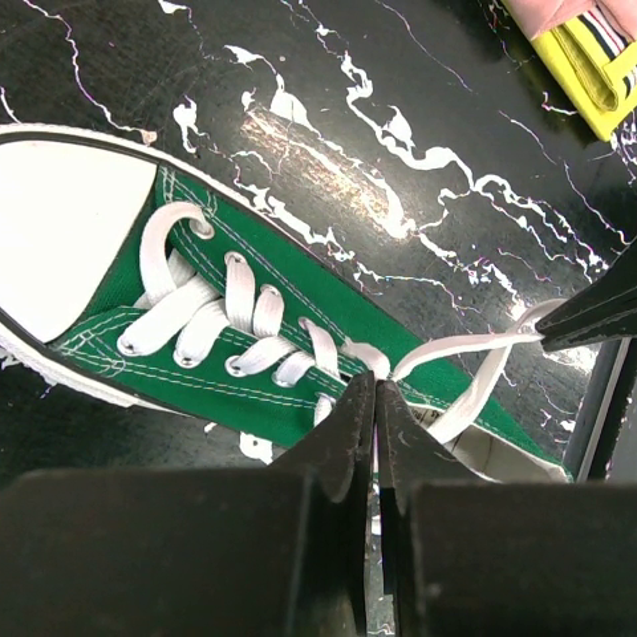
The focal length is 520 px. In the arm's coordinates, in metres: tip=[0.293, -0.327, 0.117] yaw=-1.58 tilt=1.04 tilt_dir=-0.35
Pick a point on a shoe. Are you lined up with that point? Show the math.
Shoe: at (113, 266)
Spot straight below the gripper: (325, 384)
Gap right in the image ~ -0.067 m
Gap up in the image ~ 0.038 m
Image right, in the arm's axes = (cos(yaw), sin(yaw)) = (cos(-1.58), sin(-1.58)) = (-0.009, -1.000)
Image up, in the arm's axes = (-sin(yaw), cos(yaw)) = (1.000, -0.009)
Move = gap right * image right + gap up * image up = -0.067 * (-0.009, -1.000) + 0.038 * (1.000, -0.009) = (0.039, 0.067) m
Target = tip + move = (0.293, -0.327) + (0.039, 0.067) = (0.332, -0.260) m
Distance to move = sqrt(0.039**2 + 0.067**2) = 0.078 m
Lined up (within 0.02 m)? 0.078 >= 0.02, so no
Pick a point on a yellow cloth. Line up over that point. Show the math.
Yellow cloth: at (605, 72)
Spot straight below the gripper: (325, 384)
Gap right in the image ~ 0.193 m
Gap up in the image ~ 0.189 m
Image right, in the arm's axes = (cos(yaw), sin(yaw)) = (cos(-1.58), sin(-1.58)) = (-0.009, -1.000)
Image up, in the arm's axes = (-sin(yaw), cos(yaw)) = (1.000, -0.009)
Move = gap right * image right + gap up * image up = 0.193 * (-0.009, -1.000) + 0.189 * (1.000, -0.009) = (0.187, -0.195) m
Target = tip + move = (0.293, -0.327) + (0.187, -0.195) = (0.480, -0.522) m
Distance to move = sqrt(0.187**2 + (-0.195)**2) = 0.270 m
Already lined up (within 0.02 m)? 0.270 >= 0.02, so no
